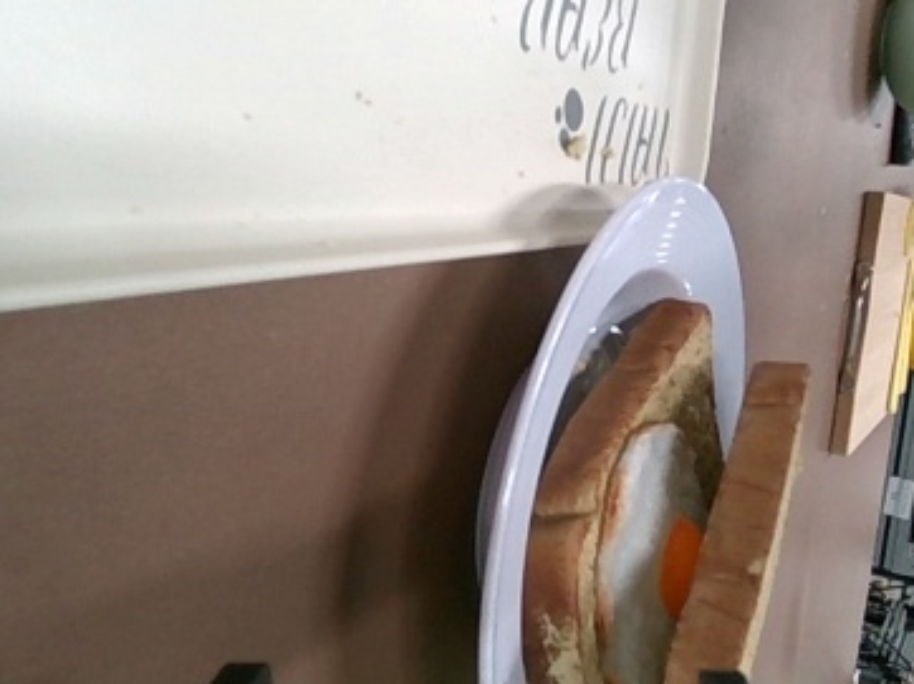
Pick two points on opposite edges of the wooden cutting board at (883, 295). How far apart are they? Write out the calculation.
Actual span ≈ 23.6 cm
Opposite edges: (863, 441), (897, 196)
Apparent span = √((897 - 863)² + (441 - 196)²) = 247 px
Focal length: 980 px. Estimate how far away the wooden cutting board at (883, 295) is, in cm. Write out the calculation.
Depth = focal length × actual span / apparent span = 980 × 23.6 / 247 = 93.6 cm
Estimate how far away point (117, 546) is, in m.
0.175
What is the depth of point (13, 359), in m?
0.151
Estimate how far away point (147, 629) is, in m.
0.184
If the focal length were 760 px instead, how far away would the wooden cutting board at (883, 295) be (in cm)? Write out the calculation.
Depth = focal length × actual span / apparent span = 760 × 23.6 / 247 = 72.6 cm
